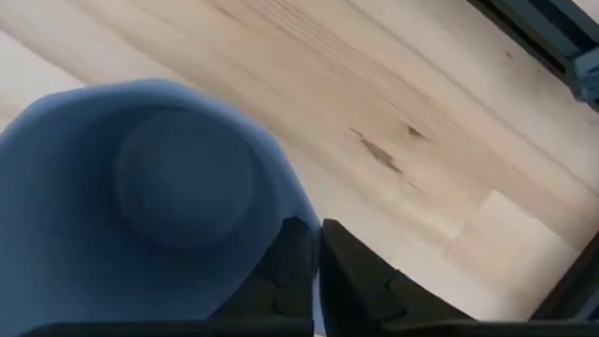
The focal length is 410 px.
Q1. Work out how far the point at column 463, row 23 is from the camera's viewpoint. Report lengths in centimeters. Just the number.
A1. 20.4

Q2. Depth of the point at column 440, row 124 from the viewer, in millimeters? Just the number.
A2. 212

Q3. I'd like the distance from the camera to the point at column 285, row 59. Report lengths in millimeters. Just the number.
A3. 193

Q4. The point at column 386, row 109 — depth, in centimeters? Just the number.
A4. 20.6

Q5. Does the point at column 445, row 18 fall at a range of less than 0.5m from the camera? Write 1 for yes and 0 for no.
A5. 1

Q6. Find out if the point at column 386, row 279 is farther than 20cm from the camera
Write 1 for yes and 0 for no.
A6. 0

